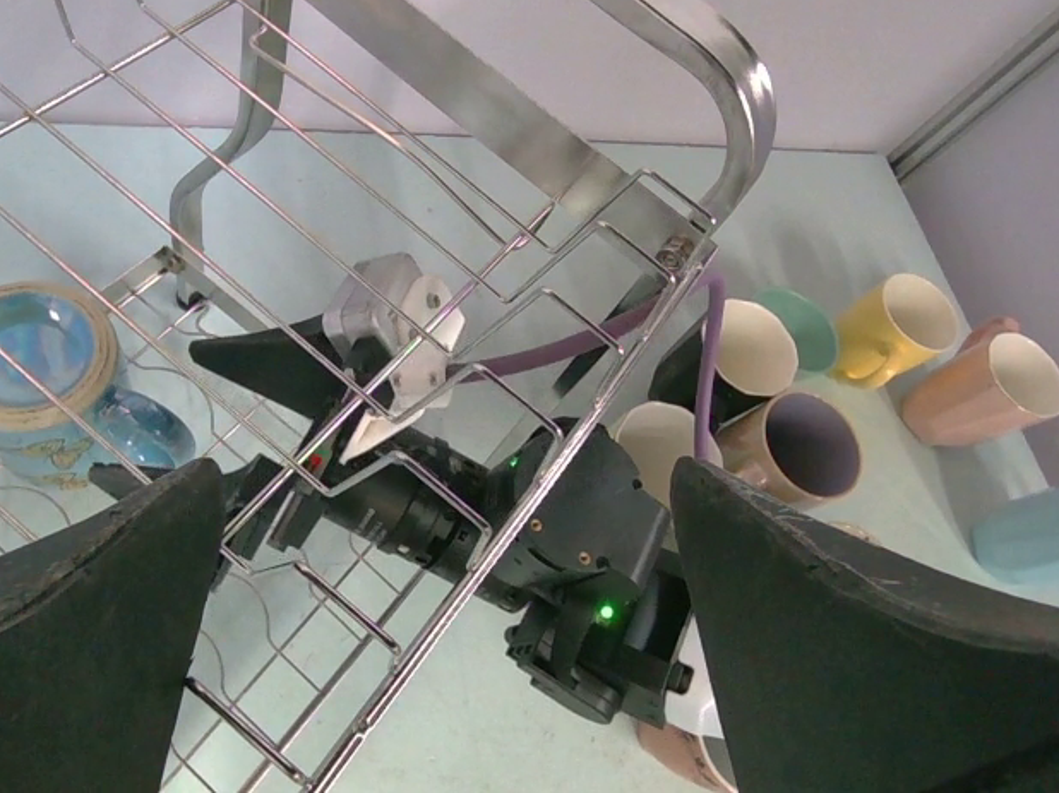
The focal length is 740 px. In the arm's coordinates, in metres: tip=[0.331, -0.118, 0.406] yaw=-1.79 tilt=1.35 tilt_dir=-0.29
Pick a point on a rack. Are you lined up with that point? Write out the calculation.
Rack: pixel (280, 703)
Going straight down, the gripper lands at: (303, 663)
Error right in the image ≈ -0.014 m
Error up in the image ≈ -0.025 m
Image right, in the arm's axes = (cos(yaw), sin(yaw)) = (cos(-1.79), sin(-1.79)) = (-0.217, -0.976)
Image up, in the arm's axes = (-sin(yaw), cos(yaw)) = (0.976, -0.217)
Move = error right · image right + error up · image up = -0.014 · (-0.217, -0.976) + (-0.025) · (0.976, -0.217) = (-0.021, 0.019) m
Goal = tip + move = (0.331, -0.118) + (-0.021, 0.019) = (0.310, -0.099) m
Length of the move = √((-0.021)² + 0.019²) = 0.028 m
Lined up (within 0.02 m)? 0.028 ≥ 0.02, so no
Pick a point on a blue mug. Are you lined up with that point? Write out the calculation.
Blue mug: pixel (43, 321)
Going straight down, the gripper lands at: (303, 663)
Error right in the image ≈ -0.158 m
Error up in the image ≈ 0.146 m
Image right, in the arm's axes = (cos(yaw), sin(yaw)) = (cos(-1.79), sin(-1.79)) = (-0.217, -0.976)
Image up, in the arm's axes = (-sin(yaw), cos(yaw)) = (0.976, -0.217)
Move = error right · image right + error up · image up = -0.158 · (-0.217, -0.976) + 0.146 · (0.976, -0.217) = (0.177, 0.123) m
Goal = tip + move = (0.331, -0.118) + (0.177, 0.123) = (0.508, 0.005) m
Length of the move = √(0.177² + 0.123²) = 0.216 m
Lined up (within 0.02 m)? 0.216 ≥ 0.02, so no
